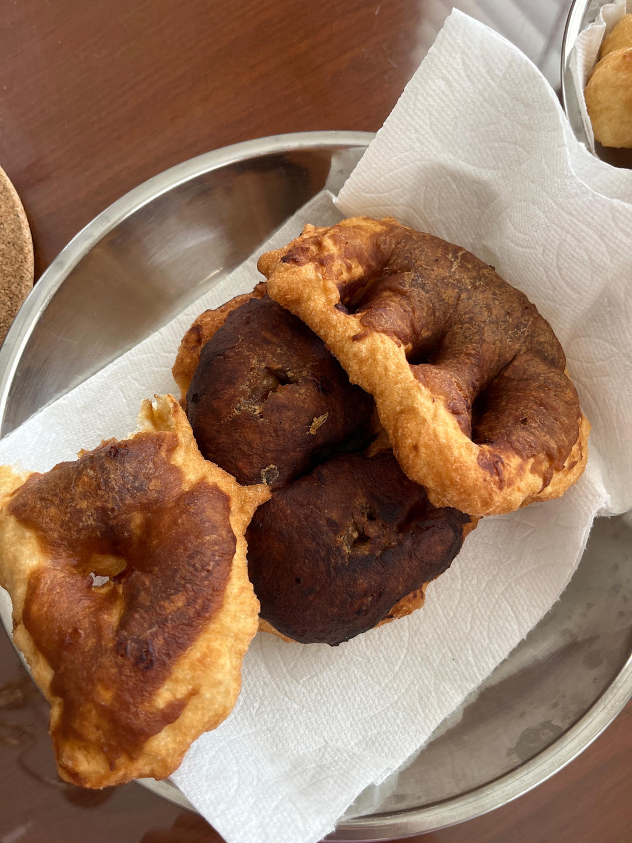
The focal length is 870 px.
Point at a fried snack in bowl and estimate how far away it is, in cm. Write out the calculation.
Pixel: (319, 481)
Edges: (225, 307), (387, 620)
Size in the image = √((387 − 225)² + (620 − 307)²) = 352 px
Physical size ≈ 13.0 cm
Distance from the camera = focal length × physical size / size in the image = 870 × 13.0 / 352 = 32.1 cm
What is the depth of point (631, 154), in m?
0.407
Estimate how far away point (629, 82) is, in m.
0.383
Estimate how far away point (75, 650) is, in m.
0.276
